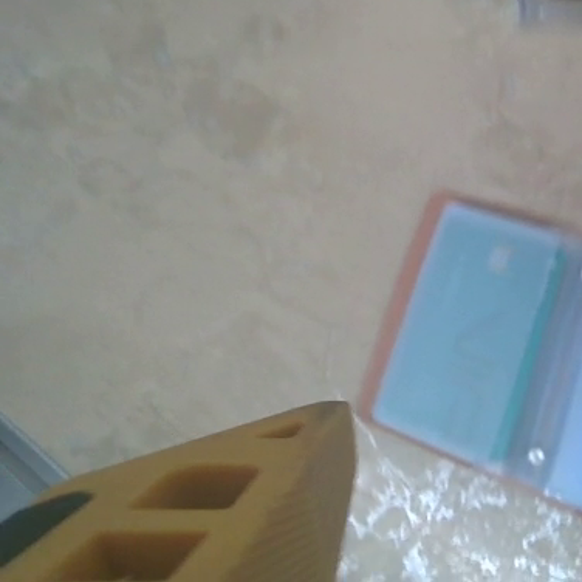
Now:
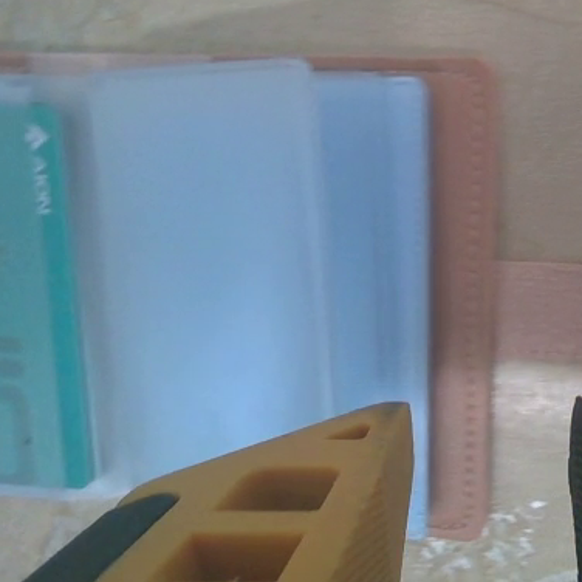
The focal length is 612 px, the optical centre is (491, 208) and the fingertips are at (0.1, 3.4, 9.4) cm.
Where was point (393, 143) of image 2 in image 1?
out of view
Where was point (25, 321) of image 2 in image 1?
[504, 353]
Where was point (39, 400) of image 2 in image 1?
[495, 400]
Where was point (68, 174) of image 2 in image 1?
[561, 288]
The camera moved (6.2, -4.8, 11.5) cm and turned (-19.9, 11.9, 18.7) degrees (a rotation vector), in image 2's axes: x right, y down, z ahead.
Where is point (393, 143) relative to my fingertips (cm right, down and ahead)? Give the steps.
Same point in image 1: out of view, so can't triangulate
Depth ~ 12.0 cm
Right of the camera = (x - centre x) * depth / focal length = (393 - 491) * 12.0 / 612 = -1.9 cm
Down from the camera = (y - centre y) * depth / focal length = (143 - 208) * 12.0 / 612 = -1.3 cm
Offset = (right, down, depth) - fingertips = (-1.9, -1.3, 12.0) - (0.1, 3.4, 9.4) = (-2.0, -4.7, 2.6) cm
Between the fingers? no
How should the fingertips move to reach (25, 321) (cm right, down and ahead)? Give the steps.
Same point in image 1: (504, 353)
Lens distortion: small
With the camera's turn undone = (504, 353) rotated by (19.9, -11.9, -18.7) degrees = (389, 150)
Disparity in x = 389 - 25 = 364 px
Pixels from centre = 389 - 491 = -102 px
Depth = (focal length * move right - pixels from centre * move ahead) / disparity = (612 * 6.2 - (-102) * 11.5) / 364 = (3794.4 - (-1173)) / 364 = 4967.4 / 364 = 13.6 cm
Right of the camera = (x - centre x) * depth / focal length = (25 - 491) * 13.6 / 612 = -10.4 cm
Down from the camera = (y - centre y) * depth / focal length = (321 - 208) * 13.6 / 612 = 2.5 cm
Offset = (right, down, depth) - fingertips = (-10.4, 2.5, 13.6) - (0.1, 3.4, 9.4) = (-10.5, -0.9, 4.2) cm
Between the fingers? no
